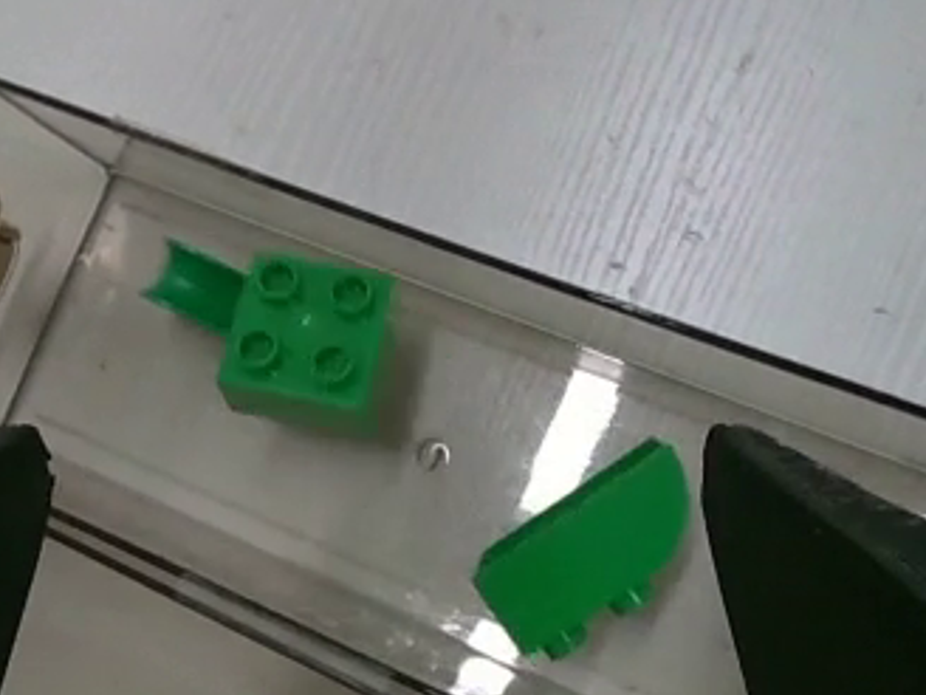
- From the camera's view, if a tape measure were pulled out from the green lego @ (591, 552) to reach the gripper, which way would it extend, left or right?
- Left.
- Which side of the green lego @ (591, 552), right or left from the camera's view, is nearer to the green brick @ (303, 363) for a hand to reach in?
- Left.
